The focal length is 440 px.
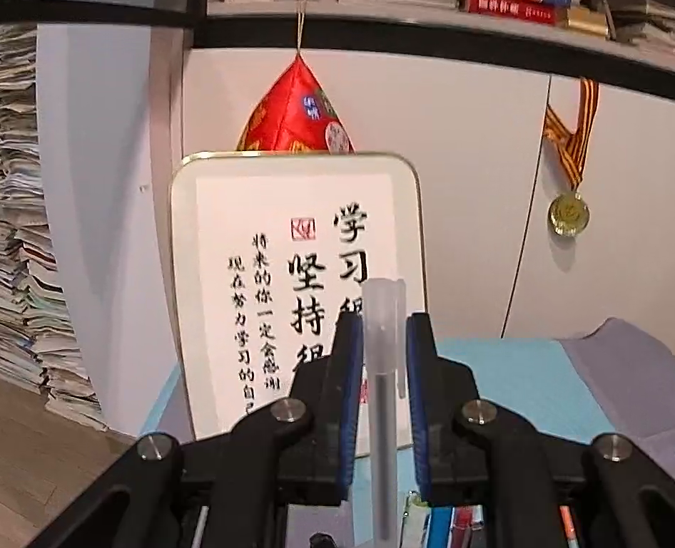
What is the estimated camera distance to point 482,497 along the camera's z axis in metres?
0.068

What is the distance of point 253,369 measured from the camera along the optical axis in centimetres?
31.5

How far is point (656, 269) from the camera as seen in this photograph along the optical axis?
611 mm

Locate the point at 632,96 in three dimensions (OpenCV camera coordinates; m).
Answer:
(0.428, -0.250, 0.492)

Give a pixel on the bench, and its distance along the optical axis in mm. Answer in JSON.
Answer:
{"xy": [530, 378], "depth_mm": 422}

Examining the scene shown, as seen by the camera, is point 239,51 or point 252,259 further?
point 239,51

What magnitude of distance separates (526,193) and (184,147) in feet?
1.662

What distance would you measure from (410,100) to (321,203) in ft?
0.976

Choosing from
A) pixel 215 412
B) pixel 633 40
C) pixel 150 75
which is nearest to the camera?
pixel 215 412

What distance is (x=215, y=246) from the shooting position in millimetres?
305

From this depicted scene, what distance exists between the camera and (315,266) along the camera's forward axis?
323mm

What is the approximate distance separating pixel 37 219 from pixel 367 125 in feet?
2.200

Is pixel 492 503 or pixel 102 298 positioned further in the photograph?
pixel 102 298

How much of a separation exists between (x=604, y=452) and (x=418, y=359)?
0.048 metres

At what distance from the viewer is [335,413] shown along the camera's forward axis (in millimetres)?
85

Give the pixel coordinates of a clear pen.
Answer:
(384,435)

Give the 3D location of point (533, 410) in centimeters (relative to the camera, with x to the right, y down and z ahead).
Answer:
(18.3, 13.7, 37.8)

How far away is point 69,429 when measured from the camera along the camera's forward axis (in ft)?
2.991

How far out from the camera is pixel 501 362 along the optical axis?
1.475 feet
